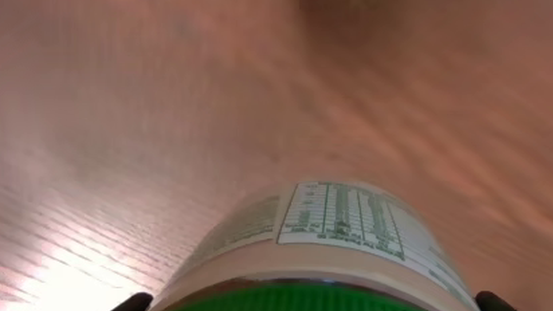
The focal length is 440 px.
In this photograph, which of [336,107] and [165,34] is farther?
[336,107]

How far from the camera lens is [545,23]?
0.320 metres

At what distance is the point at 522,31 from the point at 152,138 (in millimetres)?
278

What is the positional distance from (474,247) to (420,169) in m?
0.084

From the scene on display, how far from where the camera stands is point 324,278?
0.066 metres

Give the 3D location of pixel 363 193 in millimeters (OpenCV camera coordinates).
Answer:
(21, 9, 106)

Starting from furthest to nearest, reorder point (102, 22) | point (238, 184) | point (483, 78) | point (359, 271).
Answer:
point (483, 78) > point (238, 184) > point (102, 22) > point (359, 271)

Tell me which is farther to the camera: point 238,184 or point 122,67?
point 238,184

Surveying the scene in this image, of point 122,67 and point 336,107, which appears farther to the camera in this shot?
point 336,107

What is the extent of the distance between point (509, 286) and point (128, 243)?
0.996ft

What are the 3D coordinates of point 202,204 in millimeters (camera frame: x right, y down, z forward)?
(-49, 32, 291)

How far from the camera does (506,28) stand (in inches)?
12.38

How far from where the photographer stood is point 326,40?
0.290m

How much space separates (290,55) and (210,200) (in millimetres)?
109

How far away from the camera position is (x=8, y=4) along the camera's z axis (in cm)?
25.1

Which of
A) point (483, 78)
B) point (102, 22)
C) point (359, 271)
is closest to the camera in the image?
point (359, 271)

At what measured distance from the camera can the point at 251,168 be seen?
0.294 metres

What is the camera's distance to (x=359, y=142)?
1.004ft

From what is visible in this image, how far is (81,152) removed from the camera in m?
0.271

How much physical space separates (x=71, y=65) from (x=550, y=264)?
396 mm

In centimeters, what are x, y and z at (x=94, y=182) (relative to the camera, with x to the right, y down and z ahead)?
(-11.2, 1.7, 27.5)

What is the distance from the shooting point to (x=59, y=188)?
0.891 ft

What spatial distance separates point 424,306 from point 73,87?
0.827 ft
